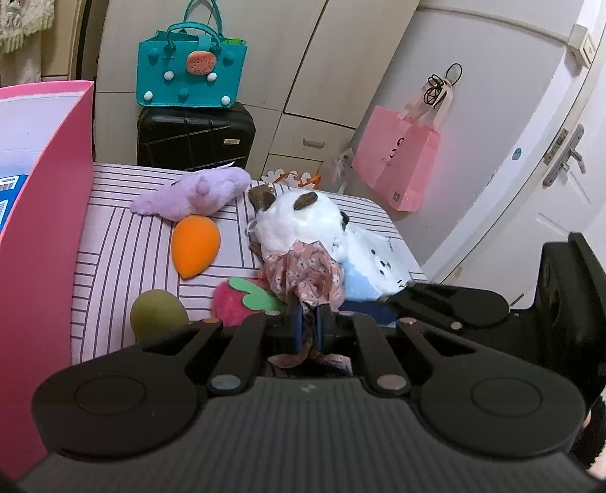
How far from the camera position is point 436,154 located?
741mm

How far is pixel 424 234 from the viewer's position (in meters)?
0.810

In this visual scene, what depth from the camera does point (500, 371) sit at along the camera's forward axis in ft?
0.180

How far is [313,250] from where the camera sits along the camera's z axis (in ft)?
0.521

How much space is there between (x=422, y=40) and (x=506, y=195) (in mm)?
665

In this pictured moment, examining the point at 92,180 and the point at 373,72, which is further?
the point at 373,72

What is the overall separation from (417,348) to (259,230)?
0.577ft

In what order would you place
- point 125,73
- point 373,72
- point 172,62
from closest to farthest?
point 172,62 → point 125,73 → point 373,72

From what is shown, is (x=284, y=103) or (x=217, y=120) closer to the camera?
(x=217, y=120)

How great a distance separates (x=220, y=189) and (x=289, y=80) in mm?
861

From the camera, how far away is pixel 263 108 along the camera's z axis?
0.961 m

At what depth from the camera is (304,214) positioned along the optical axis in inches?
8.41

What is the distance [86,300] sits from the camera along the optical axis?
0.156 meters

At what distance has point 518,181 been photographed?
0.611 meters

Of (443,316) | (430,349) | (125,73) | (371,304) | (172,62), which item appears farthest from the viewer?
(125,73)

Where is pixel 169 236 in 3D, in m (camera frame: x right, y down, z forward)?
(-0.122, 0.001, 0.231)

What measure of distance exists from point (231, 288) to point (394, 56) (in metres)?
1.177

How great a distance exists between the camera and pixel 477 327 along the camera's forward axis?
14.6cm

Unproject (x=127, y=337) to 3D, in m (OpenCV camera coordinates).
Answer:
(-0.121, 0.069, 0.155)

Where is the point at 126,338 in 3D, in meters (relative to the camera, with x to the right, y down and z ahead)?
(-0.122, 0.069, 0.154)

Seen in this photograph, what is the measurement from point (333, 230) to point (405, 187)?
642 millimetres

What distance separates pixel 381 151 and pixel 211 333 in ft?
2.982

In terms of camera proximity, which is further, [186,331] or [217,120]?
[217,120]
